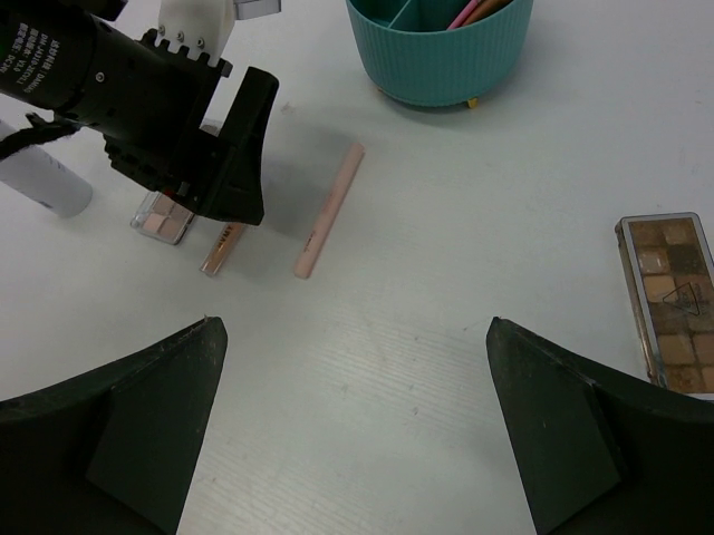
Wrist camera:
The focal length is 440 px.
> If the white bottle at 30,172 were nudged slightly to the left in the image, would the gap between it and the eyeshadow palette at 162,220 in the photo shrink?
no
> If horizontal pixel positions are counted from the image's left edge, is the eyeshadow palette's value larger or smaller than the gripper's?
smaller
